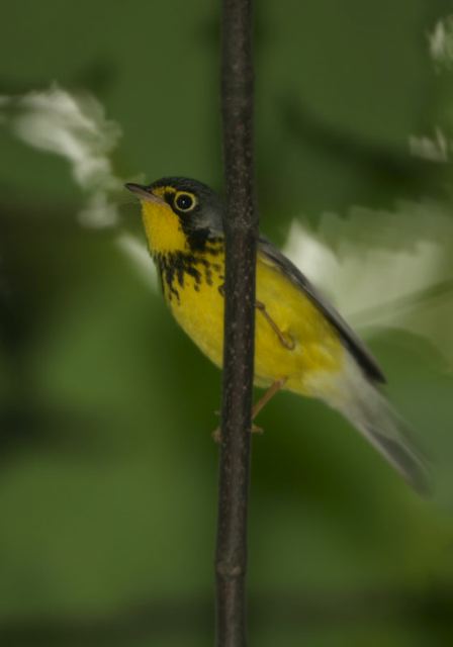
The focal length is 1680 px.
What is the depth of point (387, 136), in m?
0.633
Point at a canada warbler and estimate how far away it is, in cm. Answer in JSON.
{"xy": [280, 316], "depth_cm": 49.9}
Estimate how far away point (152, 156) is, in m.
0.610
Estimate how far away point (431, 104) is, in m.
0.629
